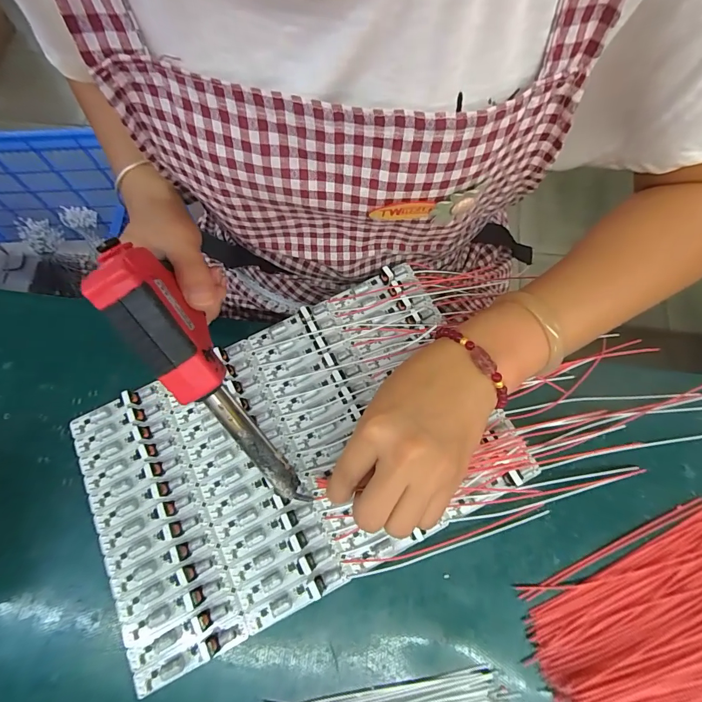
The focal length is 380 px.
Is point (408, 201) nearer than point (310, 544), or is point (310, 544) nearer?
point (408, 201)

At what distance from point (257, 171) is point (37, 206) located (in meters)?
1.145

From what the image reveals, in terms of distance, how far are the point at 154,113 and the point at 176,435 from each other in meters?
0.214

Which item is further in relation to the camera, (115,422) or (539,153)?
(115,422)

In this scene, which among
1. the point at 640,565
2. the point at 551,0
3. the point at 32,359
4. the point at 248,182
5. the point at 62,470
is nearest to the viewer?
the point at 551,0

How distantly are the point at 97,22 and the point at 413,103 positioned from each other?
153 millimetres

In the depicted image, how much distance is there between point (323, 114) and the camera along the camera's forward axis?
0.190 m

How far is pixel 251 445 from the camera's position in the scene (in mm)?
231

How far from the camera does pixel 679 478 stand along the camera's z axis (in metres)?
0.267

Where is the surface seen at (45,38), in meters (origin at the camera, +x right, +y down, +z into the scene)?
(-0.213, -0.217, 0.267)

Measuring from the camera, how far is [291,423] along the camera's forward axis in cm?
29.4

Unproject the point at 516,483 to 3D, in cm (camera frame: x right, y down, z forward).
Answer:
(11.3, 9.0, 26.1)

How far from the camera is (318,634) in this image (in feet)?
0.818

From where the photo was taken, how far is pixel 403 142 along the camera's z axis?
19.9 cm

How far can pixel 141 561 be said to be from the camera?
26.3 cm

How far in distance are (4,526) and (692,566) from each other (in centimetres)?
47.8

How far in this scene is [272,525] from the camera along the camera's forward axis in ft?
0.886

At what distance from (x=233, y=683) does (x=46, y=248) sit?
1164 millimetres

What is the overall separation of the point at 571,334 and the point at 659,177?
140 mm

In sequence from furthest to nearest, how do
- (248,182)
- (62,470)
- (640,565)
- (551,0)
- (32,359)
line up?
(32,359) → (62,470) → (640,565) → (248,182) → (551,0)

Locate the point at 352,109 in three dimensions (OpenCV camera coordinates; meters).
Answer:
(0.001, -0.117, 0.186)

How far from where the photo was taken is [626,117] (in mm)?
236

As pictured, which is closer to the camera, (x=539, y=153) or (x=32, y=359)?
(x=539, y=153)
